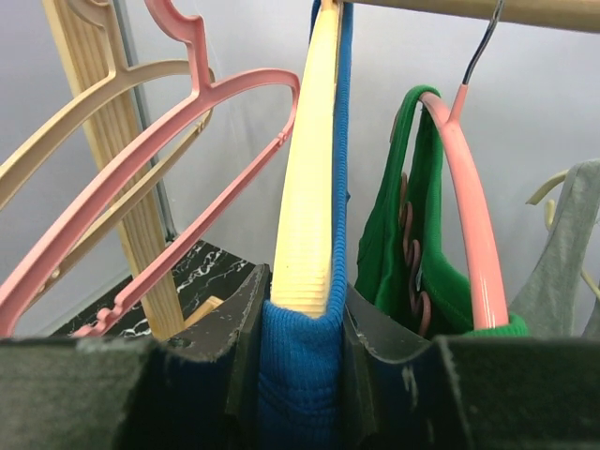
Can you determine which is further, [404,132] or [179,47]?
[179,47]

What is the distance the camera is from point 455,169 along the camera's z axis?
169 mm

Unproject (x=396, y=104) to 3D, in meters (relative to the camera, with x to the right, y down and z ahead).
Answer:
(0.117, -0.158, 0.464)

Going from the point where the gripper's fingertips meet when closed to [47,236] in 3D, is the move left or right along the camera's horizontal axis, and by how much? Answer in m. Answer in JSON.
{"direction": "left", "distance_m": 0.131}

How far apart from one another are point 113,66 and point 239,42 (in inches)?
10.54

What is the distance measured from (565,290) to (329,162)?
0.858ft

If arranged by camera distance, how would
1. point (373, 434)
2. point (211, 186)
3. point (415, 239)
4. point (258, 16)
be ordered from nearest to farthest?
1. point (373, 434)
2. point (415, 239)
3. point (258, 16)
4. point (211, 186)

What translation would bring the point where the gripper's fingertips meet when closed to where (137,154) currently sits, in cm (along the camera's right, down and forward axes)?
(-10.1, -6.6, 7.6)

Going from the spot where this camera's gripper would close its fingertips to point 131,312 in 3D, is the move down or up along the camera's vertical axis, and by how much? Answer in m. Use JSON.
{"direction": "down", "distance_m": 0.139}

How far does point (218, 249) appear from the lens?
2.755 feet

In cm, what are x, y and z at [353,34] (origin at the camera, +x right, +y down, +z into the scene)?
(6.1, -23.7, 44.3)

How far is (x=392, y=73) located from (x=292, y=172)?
0.381 m

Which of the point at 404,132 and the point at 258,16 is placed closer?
the point at 404,132

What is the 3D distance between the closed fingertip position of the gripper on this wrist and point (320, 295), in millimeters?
46

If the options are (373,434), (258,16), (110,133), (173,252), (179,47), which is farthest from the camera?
(179,47)

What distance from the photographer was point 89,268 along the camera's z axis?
72.4 centimetres

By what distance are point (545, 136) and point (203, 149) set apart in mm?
541

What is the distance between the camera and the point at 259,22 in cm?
49.4

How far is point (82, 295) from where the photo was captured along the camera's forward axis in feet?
2.315

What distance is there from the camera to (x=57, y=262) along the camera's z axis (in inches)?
7.57

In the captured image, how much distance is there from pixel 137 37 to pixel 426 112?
58.5 cm

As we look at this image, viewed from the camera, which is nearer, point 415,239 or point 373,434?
point 373,434

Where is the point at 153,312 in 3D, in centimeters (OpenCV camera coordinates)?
(-20.1, 11.2, 48.9)

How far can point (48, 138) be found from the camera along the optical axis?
0.256 meters

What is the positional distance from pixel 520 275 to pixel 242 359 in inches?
21.06

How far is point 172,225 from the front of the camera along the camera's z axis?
882mm

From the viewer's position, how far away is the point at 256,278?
126 millimetres
